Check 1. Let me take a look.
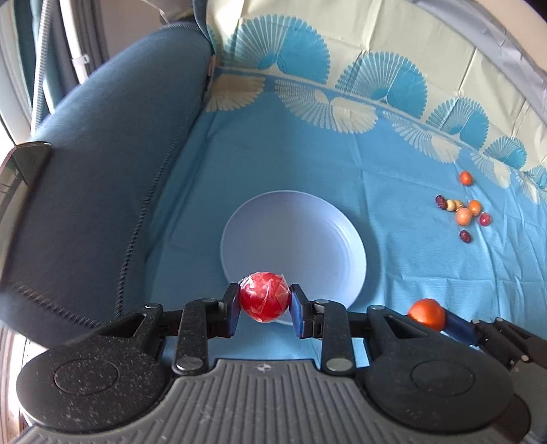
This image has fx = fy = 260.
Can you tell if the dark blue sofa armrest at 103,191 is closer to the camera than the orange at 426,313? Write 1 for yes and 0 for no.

0

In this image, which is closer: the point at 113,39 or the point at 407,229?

the point at 407,229

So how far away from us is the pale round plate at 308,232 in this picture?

36.0cm

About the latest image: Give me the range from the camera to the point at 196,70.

42.6cm

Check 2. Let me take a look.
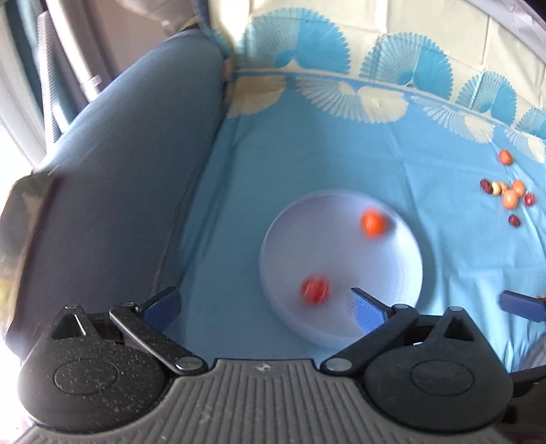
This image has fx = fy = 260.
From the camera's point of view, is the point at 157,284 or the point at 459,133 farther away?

the point at 459,133

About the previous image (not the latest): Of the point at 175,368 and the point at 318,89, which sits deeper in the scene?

the point at 318,89

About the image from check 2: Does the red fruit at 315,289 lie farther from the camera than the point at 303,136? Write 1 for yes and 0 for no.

0

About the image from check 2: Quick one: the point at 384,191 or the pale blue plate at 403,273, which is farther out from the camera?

the point at 384,191

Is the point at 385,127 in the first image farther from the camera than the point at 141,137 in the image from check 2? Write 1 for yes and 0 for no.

1

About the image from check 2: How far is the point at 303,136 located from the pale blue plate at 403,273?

28.3cm

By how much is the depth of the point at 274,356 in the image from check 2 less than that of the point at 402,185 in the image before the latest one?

21.8cm

